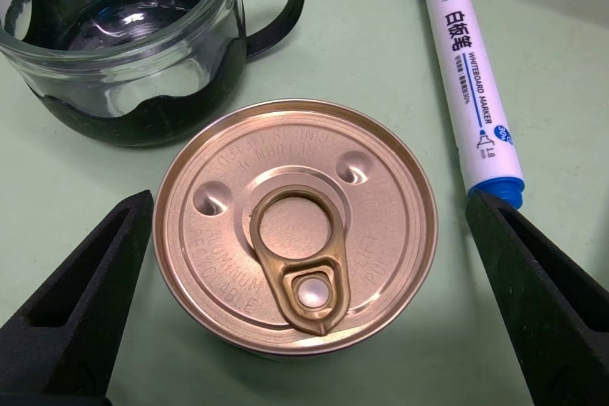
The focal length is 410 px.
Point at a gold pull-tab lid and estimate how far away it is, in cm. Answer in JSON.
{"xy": [308, 281], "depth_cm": 8.9}
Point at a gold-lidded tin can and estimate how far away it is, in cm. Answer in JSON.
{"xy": [297, 215], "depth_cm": 9.8}
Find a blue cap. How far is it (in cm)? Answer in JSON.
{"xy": [505, 187], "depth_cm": 12.0}
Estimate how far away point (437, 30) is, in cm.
15.2
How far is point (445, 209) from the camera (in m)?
0.135
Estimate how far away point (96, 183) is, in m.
0.144
